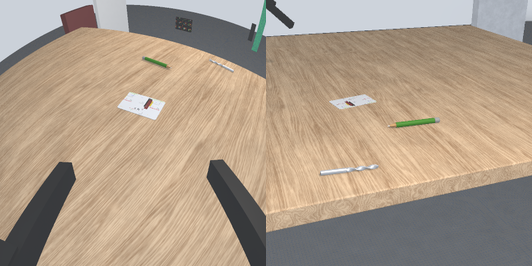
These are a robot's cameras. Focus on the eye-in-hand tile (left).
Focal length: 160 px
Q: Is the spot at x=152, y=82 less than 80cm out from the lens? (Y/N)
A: Y
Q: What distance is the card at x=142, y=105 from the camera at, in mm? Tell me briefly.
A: Looking through the camera, the card at x=142, y=105 is about 324mm away.
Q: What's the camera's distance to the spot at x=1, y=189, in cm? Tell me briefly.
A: The z-distance from the camera to the spot at x=1, y=189 is 23.5cm.
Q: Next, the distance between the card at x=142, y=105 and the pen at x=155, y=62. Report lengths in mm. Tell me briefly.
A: The estimated distance from the pen at x=155, y=62 to the card at x=142, y=105 is 171mm.
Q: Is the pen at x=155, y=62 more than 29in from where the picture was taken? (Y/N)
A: N
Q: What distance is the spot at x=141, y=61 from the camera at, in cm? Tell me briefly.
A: Measured from the camera, the spot at x=141, y=61 is 43.4cm away.
